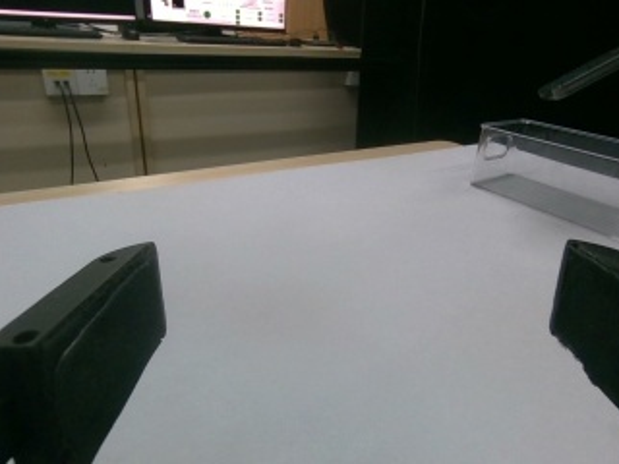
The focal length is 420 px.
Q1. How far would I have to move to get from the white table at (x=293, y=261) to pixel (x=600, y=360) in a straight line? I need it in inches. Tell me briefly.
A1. Around 10.2in.

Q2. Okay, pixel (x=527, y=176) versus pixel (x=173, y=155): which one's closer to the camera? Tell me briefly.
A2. Pixel (x=527, y=176) is closest.

